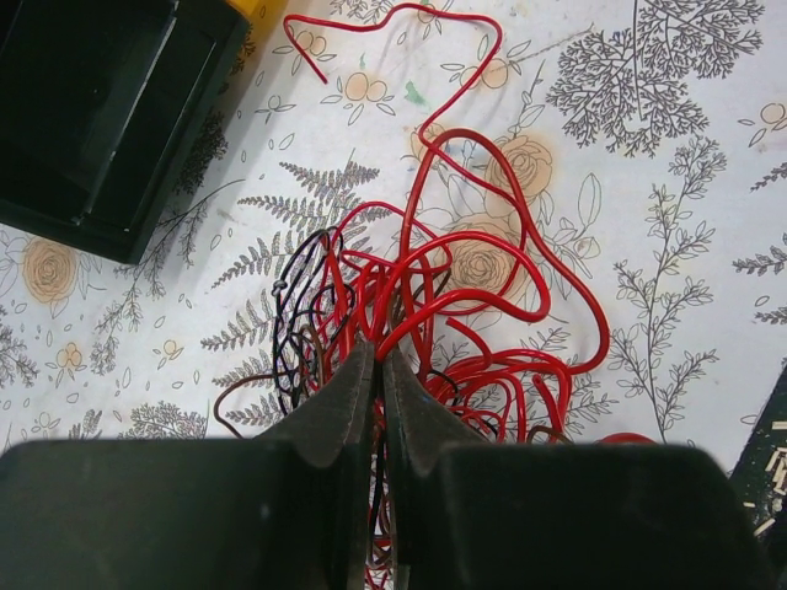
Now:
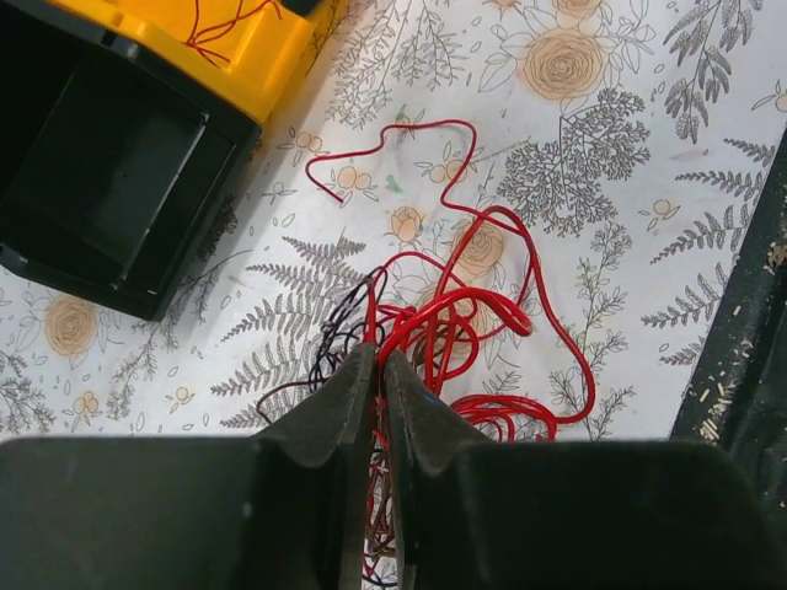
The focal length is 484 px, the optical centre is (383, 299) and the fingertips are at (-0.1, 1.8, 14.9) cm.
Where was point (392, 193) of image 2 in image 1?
[413, 105]
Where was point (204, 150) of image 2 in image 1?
[179, 52]
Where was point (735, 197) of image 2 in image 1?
out of view
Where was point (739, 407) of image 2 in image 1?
out of view
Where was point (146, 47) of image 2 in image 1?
out of view
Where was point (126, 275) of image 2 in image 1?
[91, 209]
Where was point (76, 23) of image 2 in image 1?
out of view
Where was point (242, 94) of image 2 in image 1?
out of view
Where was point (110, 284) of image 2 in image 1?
[72, 219]
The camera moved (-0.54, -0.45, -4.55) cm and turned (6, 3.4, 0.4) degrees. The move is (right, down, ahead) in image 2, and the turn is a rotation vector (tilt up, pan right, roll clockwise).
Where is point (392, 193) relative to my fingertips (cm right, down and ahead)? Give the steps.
Same point in image 1: (413, 105)
Lens distortion: small
Without the rotation = (413, 105) rotated by (-6, -3.4, -0.4) degrees = (383, 162)
Parallax in y = 162 - 193 = -31 px
Pixels from centre = 162 - 299 = -137 px
Depth = (focal length * move down - pixels from centre * move ahead) / parallax = (484 * (-0.45) - (-137) * (-4.55)) / (-31) = (-217.8 - 623.35) / (-31) = -841.15 / (-31) = 27.1 cm
Right of the camera = (x - centre x) * depth / focal length = (392 - 383) * 27.1 / 484 = 0.5 cm
Down from the camera = (y - centre y) * depth / focal length = (193 - 299) * 27.1 / 484 = -5.9 cm
From the fingertips = (right, down, depth) - fingertips = (0.5, -5.9, 27.1) - (-0.1, 1.8, 14.9) = (0.6, -7.7, 12.2) cm
Between the fingers? no
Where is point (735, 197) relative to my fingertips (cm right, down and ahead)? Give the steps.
Same point in image 1: out of view, so can't triangulate
Depth by eye ≈ 22.5 cm
Right of the camera ≈ 16.6 cm
Down from the camera ≈ -4.8 cm
From the fingertips = (right, down, depth) - fingertips = (16.6, -4.8, 22.5) - (-0.1, 1.8, 14.9) = (16.7, -6.6, 7.6) cm
Between the fingers? no
